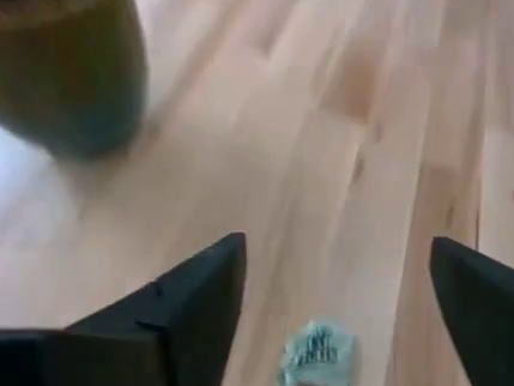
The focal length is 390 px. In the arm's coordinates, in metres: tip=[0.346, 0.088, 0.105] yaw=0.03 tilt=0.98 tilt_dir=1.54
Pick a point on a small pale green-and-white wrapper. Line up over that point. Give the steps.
Small pale green-and-white wrapper: at (315, 361)
Where the gripper would land: (314, 351)
Gap right in the picture ~ 0.001 m
Gap up in the picture ~ -0.005 m
Picture right, in the arm's axes = (cos(yaw), sin(yaw)) = (cos(0.03), sin(0.03)) = (1.000, 0.030)
Picture up, in the arm's axes = (-sin(yaw), cos(yaw)) = (-0.030, 1.000)
Move = gap right * picture right + gap up * picture up = 0.001 * (1.000, 0.030) + (-0.005) * (-0.030, 1.000) = (0.001, -0.005) m
Target = tip + move = (0.346, 0.088) + (0.001, -0.005) = (0.347, 0.083) m
Distance to move = sqrt(0.001**2 + (-0.005)**2) = 0.005 m
Already lined up (within 0.02 m)? 0.005 < 0.02, so yes
